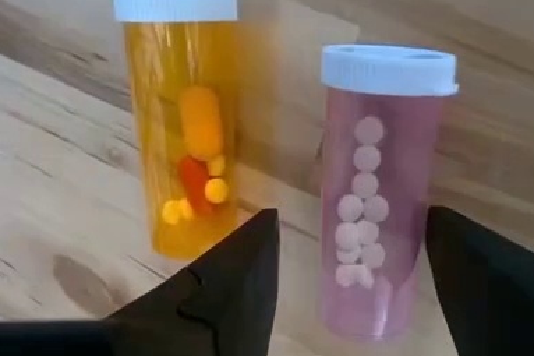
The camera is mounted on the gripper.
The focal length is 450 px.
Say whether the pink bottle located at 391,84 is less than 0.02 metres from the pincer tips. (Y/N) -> N
